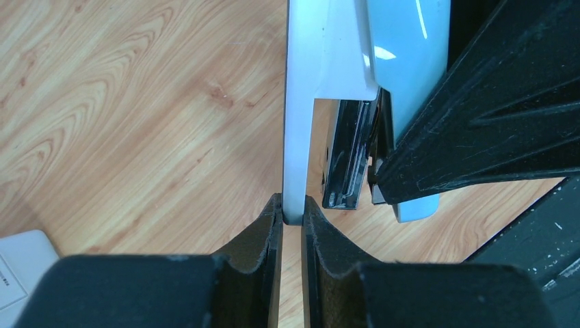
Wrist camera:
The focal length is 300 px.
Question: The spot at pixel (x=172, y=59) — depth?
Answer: 0.297 metres.

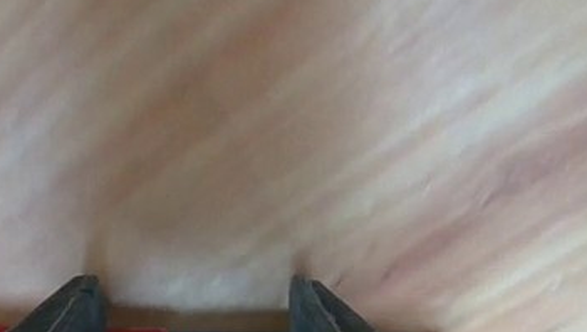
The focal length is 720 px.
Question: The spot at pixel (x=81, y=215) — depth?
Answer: 0.139 metres.

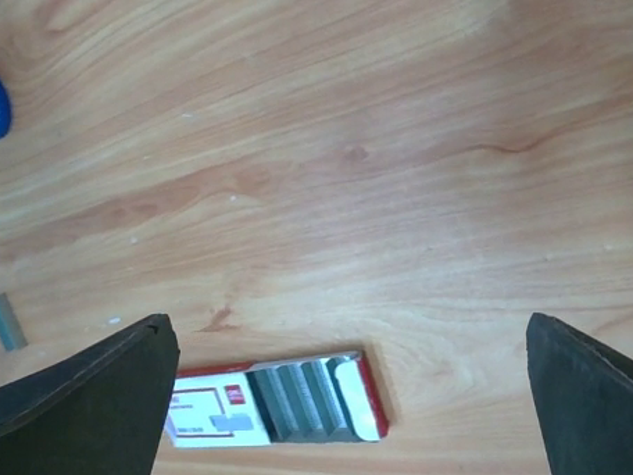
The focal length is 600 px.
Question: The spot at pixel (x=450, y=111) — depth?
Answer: 0.203 metres.

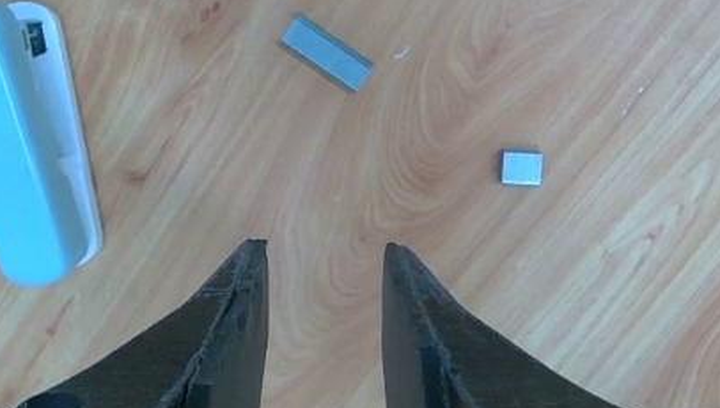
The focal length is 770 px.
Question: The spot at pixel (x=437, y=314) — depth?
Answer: 0.107 metres.

